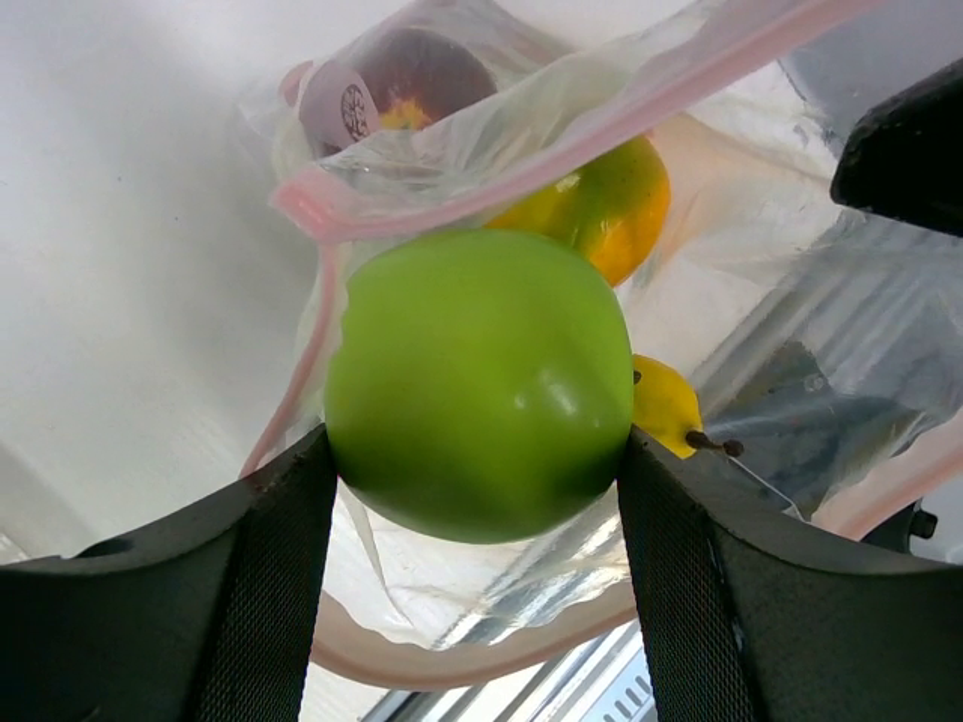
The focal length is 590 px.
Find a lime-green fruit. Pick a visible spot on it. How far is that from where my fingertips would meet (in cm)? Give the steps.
Where the fingertips would meet: at (473, 425), depth ≈ 14.9 cm
Lime-green fruit: at (482, 361), depth ≈ 11.4 cm
Forward = object depth − fingertip depth = 11.4 − 14.9 = -3.5 cm
Right of the fingertips ≈ 0.2 cm
Down from the fingertips ≈ -1.7 cm
Straight-line distance = √(forward² + right² + down²) = √((-3.5)² + 0.2² + (-1.7)²) = 3.9 cm
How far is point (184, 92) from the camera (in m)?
0.32
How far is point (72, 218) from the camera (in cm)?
29.9
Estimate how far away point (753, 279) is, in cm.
43.8
